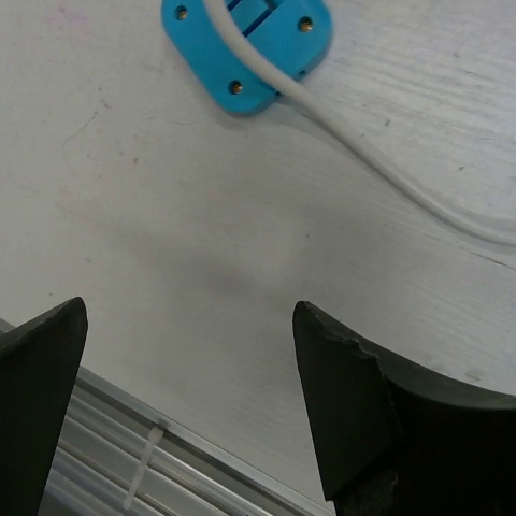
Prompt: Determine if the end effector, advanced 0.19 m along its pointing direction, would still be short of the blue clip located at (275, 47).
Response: no

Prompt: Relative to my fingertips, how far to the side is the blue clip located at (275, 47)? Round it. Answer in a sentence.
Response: Lining my fingers up with the blue clip located at (275, 47) takes a sideways move of 0.03 m to the right.

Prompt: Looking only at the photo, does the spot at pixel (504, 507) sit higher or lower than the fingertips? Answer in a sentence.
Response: The spot at pixel (504, 507) is lower in the photo.

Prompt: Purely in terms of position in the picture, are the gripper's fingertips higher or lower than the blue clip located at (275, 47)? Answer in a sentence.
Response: In the picture, the gripper's fingertips appear lower than the blue clip located at (275, 47).

